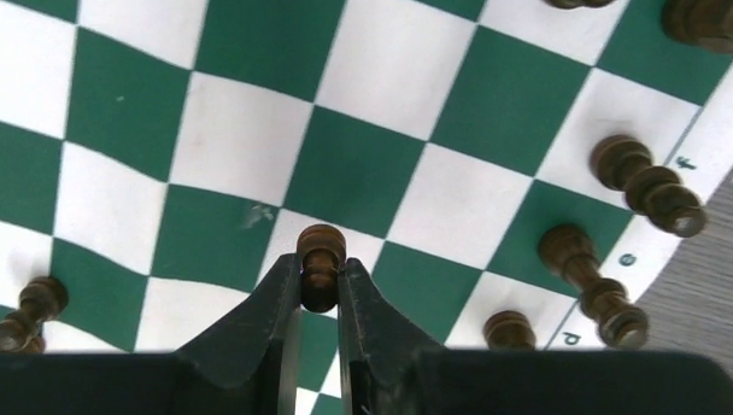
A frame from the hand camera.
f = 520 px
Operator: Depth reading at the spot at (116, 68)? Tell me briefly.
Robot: The depth is 5.9 inches.
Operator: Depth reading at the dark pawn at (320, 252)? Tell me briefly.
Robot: The depth is 5.8 inches.
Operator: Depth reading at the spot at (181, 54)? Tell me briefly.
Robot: The depth is 5.8 inches.
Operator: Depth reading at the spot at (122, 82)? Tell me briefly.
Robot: The depth is 5.9 inches.
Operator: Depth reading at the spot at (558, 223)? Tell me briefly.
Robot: The depth is 7.0 inches.
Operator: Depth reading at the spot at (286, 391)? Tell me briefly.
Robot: The depth is 3.7 inches.
